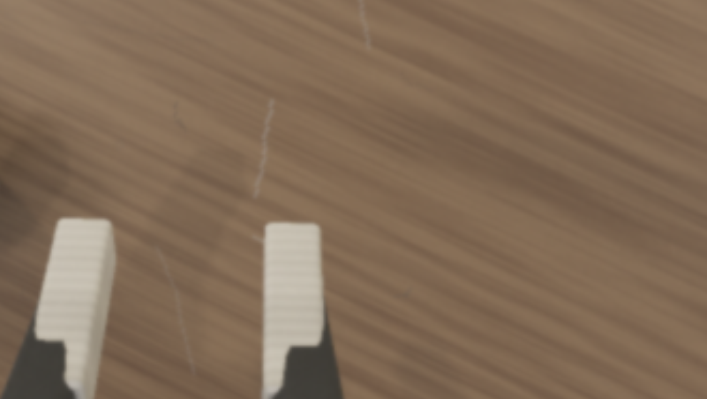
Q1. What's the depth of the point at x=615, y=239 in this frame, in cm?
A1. 17.2 cm.

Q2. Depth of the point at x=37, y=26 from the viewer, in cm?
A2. 17.2 cm.

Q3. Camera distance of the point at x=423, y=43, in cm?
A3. 16.2 cm.

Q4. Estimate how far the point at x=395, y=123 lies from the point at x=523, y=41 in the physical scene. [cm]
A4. 2.6 cm.

